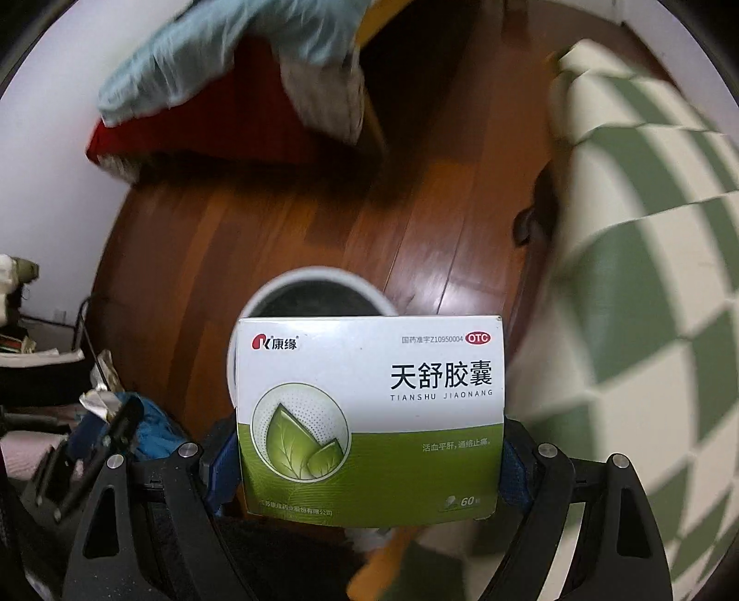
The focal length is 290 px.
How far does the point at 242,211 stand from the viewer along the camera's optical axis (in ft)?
2.579

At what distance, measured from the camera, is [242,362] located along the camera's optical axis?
0.290 feet

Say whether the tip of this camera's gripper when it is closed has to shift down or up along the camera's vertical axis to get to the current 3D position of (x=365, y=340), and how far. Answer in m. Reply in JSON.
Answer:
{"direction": "up", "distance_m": 0.028}

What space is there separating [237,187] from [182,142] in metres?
0.276

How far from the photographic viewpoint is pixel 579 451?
96 mm

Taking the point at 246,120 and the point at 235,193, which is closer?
the point at 246,120

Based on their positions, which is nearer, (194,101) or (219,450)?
(219,450)

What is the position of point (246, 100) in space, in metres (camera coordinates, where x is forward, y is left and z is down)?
(0.438, 0.257, -0.454)

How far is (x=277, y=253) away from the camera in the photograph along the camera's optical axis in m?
0.708

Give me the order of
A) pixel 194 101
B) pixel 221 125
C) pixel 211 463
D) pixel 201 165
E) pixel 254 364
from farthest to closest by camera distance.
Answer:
pixel 201 165
pixel 221 125
pixel 194 101
pixel 254 364
pixel 211 463

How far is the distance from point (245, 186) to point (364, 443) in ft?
3.116

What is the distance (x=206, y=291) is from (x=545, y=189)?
35.14 inches

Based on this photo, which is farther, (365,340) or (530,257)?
(530,257)

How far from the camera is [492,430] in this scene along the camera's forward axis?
8.1cm

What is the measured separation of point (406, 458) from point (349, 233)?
0.621 metres

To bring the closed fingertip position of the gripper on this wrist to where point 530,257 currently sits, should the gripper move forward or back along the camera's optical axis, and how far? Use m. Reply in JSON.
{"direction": "forward", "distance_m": 0.328}

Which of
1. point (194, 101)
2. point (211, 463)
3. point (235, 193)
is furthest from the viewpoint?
point (235, 193)

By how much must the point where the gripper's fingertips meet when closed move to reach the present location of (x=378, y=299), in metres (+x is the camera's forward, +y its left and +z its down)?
(0.178, -0.011, -0.052)

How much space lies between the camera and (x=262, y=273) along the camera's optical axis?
711 mm

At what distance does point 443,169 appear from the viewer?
61.5 centimetres

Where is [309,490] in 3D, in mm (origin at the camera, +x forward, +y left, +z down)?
(81, 19, 59)

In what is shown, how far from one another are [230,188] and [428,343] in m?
0.999

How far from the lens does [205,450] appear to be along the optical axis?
72mm

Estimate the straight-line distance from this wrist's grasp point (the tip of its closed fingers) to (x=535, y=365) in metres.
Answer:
0.101

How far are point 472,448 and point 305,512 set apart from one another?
2.38 inches

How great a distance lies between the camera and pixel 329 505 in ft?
0.260

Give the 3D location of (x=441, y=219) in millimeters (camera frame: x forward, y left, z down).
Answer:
(594, -163, -209)
